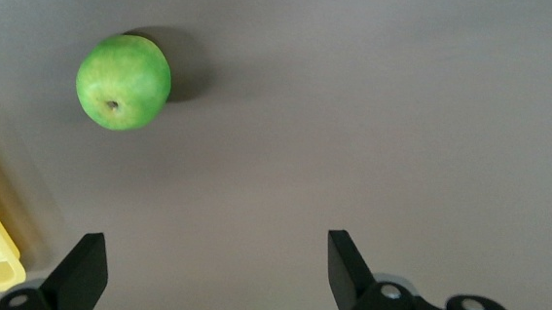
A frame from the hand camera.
The off-center distance of the apple at (125, 75) from the gripper centerline is 0.081 m left.
Looking down the gripper's axis, the fingertips are behind the apple at (125, 75) by 0.145 m.
